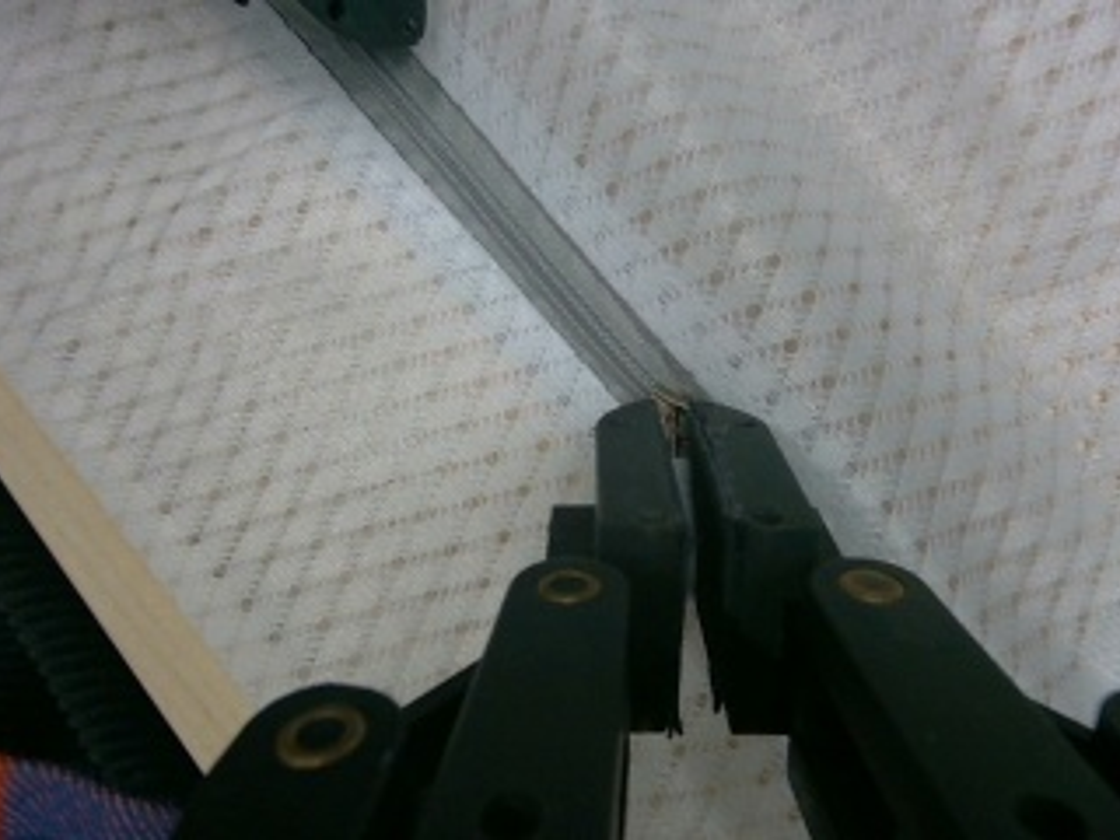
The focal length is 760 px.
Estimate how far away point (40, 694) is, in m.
0.130
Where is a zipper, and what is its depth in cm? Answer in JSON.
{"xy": [379, 75], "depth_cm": 12.1}
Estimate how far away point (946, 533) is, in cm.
11.1
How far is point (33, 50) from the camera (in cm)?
12.6
